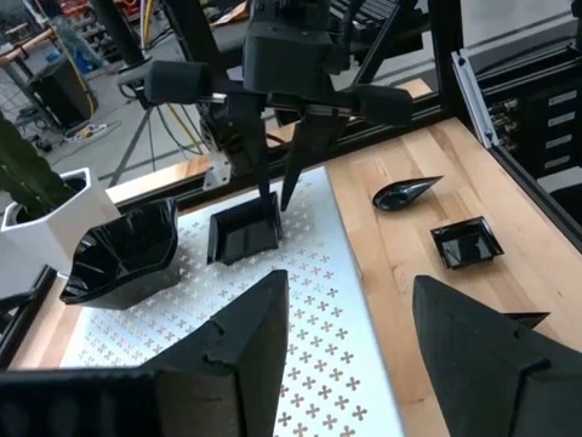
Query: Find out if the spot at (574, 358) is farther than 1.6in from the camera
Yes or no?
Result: Yes.
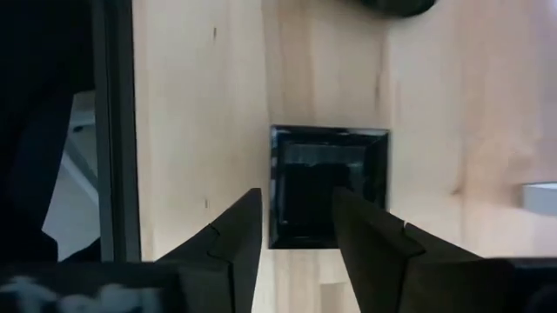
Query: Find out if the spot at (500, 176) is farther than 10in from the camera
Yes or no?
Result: No.
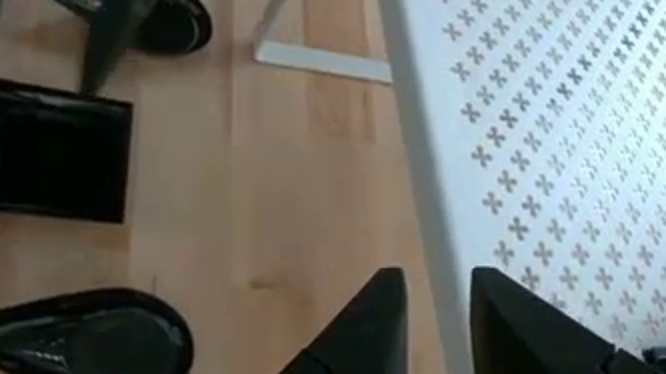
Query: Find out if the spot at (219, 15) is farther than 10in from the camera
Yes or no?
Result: Yes.
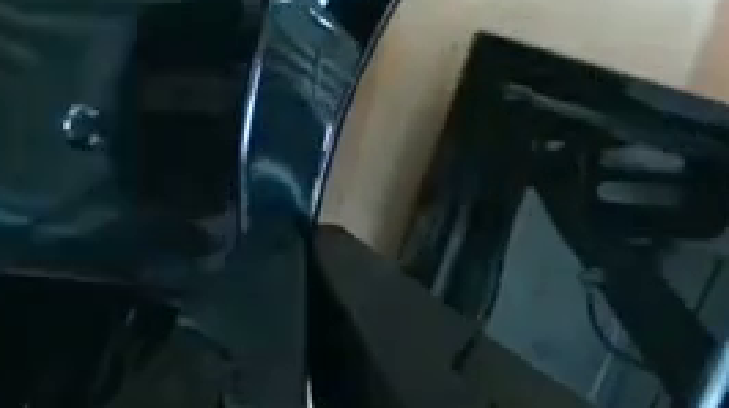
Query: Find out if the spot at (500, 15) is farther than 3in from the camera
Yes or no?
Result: Yes.
